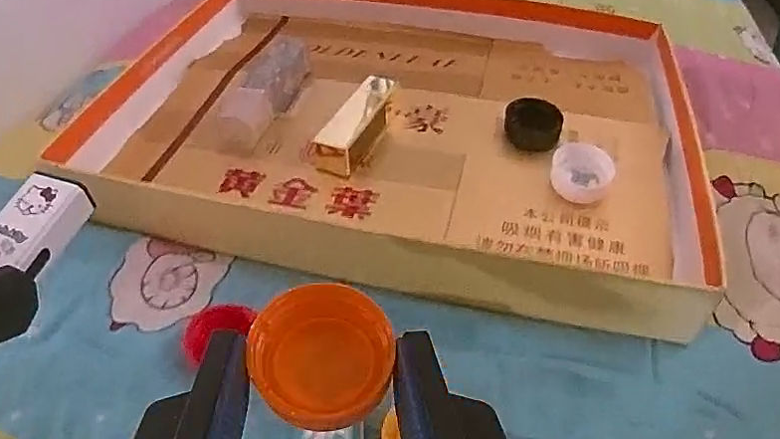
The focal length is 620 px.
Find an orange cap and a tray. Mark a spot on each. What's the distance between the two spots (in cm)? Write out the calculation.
Orange cap: pixel (324, 354), depth ~ 12.2 cm
Tray: pixel (397, 265), depth ~ 22.9 cm
Gap in the image plane ~ 2.8 cm
Depth gap = 22.9 - 12.2 = 10.7 cm
Distance = sqrt(gap in the image plane**2 + depth gap**2) = sqrt(2.8**2 + 10.7**2) = 11.1 cm
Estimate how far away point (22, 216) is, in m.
0.167
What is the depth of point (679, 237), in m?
0.244
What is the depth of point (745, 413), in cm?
18.0
